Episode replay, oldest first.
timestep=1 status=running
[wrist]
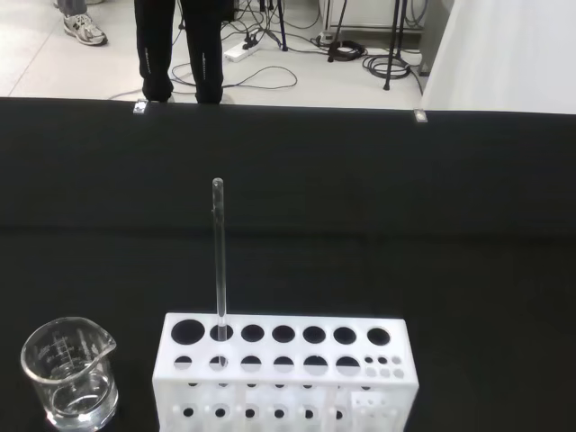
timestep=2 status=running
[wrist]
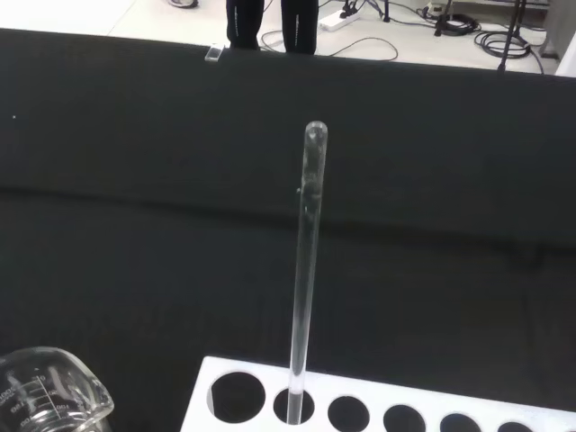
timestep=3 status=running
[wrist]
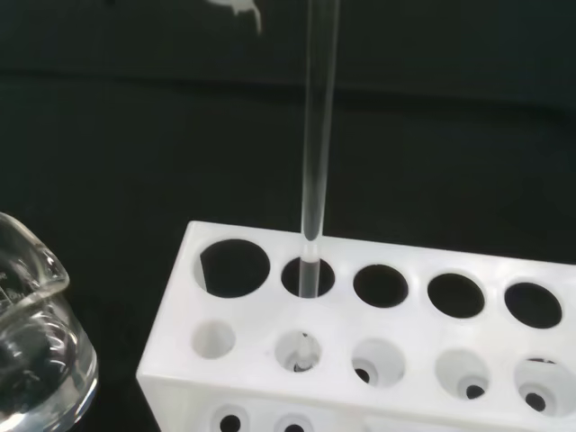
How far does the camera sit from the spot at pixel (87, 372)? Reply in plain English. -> It's 10.3 in away.
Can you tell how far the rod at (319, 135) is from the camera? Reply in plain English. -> I'd estimate 7.2 in.
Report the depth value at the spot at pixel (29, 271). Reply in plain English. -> The depth is 9.1 in.
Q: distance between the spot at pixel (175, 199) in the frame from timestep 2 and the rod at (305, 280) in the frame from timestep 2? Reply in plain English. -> My estimate is 12.5 in.
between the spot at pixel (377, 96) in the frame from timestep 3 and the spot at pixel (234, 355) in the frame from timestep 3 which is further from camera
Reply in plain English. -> the spot at pixel (377, 96) in the frame from timestep 3
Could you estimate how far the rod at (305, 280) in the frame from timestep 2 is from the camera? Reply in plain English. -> Depth: 9.6 in.
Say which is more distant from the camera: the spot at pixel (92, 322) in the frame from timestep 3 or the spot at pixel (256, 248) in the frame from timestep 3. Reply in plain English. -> I think the spot at pixel (92, 322) in the frame from timestep 3.
